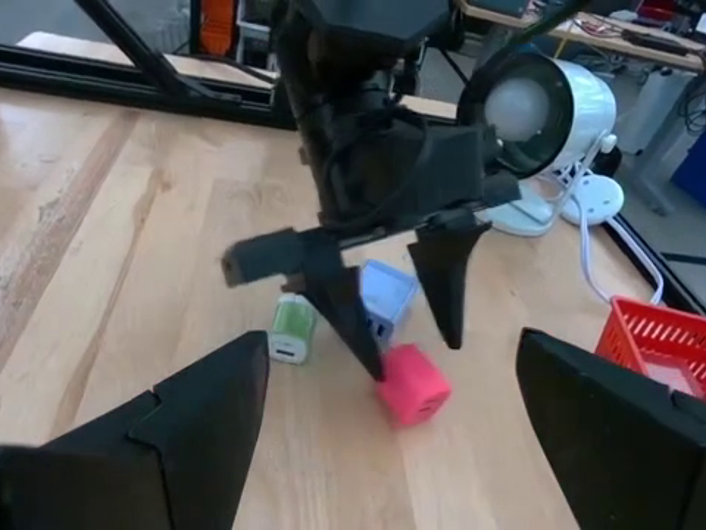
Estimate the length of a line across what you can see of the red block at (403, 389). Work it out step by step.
Real size ≈ 3.9 cm
Edges: (385, 406), (432, 363)
Size in the image = sqrt((432 - 385)^2 + (406 - 363)^2) = 64 px
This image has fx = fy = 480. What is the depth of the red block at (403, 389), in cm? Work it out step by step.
Depth = focal length * real size / size in the image = 480 * 3.9 / 64 = 29.2 cm
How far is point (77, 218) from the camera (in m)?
0.370
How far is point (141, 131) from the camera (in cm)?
48.7
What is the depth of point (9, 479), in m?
0.036
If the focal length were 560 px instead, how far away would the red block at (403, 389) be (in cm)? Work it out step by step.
Depth = focal length * real size / size in the image = 560 * 3.9 / 64 = 34.1 cm
